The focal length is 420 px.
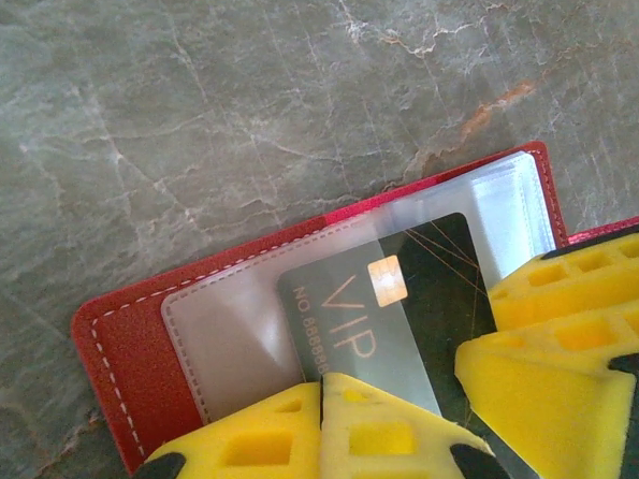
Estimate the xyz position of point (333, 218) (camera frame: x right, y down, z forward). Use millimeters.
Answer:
(3, -5, 104)

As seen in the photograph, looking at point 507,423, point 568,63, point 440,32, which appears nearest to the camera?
point 507,423

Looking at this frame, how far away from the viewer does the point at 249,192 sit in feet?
0.316

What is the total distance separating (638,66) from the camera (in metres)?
0.228

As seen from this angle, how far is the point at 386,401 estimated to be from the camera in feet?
0.255

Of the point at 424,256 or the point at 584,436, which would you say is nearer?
the point at 584,436

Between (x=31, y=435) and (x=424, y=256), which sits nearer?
(x=31, y=435)

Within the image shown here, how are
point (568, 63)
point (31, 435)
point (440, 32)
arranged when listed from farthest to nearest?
point (568, 63) → point (440, 32) → point (31, 435)

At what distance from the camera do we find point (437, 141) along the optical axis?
0.133 meters

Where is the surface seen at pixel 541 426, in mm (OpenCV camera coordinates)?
(47, 39, 87)

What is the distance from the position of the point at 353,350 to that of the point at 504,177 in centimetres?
8.1

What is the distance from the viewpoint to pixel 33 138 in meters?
0.074

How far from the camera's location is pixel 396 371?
0.101 meters

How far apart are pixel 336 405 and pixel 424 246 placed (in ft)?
0.156

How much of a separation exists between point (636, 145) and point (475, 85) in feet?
0.440

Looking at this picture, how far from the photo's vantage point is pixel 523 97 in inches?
6.38

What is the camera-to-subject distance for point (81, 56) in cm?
7.9

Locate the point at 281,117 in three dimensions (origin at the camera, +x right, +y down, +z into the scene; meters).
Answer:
(-0.009, -0.029, 0.102)

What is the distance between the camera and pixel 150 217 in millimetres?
84

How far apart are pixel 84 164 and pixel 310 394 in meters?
0.061

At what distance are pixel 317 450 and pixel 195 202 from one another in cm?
5.4

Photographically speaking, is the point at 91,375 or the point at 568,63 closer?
the point at 91,375
